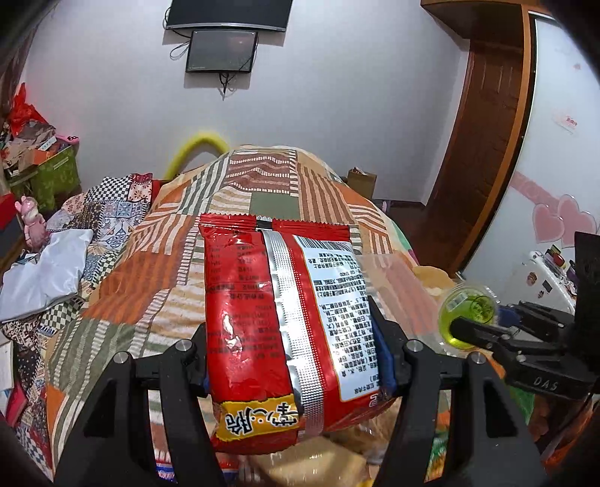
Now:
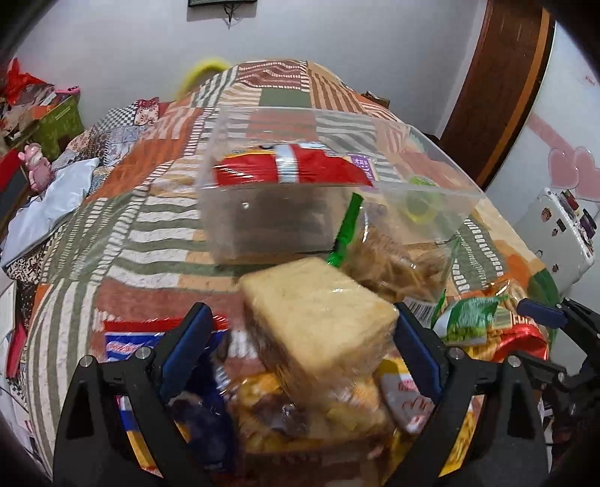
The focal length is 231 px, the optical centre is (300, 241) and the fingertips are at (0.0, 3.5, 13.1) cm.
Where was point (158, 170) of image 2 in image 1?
[155, 301]
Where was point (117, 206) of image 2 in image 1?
[122, 339]
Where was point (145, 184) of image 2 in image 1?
[145, 321]
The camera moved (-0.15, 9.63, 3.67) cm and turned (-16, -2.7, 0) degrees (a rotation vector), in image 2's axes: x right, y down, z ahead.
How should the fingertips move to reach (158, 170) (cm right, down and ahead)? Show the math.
Match in image 1: (155, 301)
Lens distortion: too large to triangulate
Estimated depth ≈ 24.5 cm
Right of the camera ≈ -18.3 cm
Down from the camera ≈ -9.2 cm
From the fingertips = (right, down, depth) − fingertips = (-18.3, -9.2, 24.5) − (0.0, 3.5, 13.1) = (-18.3, -12.7, 11.4) cm
Would closing now pinch that exact spot? no
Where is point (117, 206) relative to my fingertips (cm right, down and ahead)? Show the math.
Match in image 1: (122, 339)
Lens distortion: too large to triangulate
Estimated depth ≈ 19.5 cm
Right of the camera ≈ -20.4 cm
Down from the camera ≈ -3.9 cm
From the fingertips = (right, down, depth) − fingertips = (-20.4, -3.9, 19.5) − (0.0, 3.5, 13.1) = (-20.4, -7.4, 6.4) cm
Would closing now pinch that exact spot? no
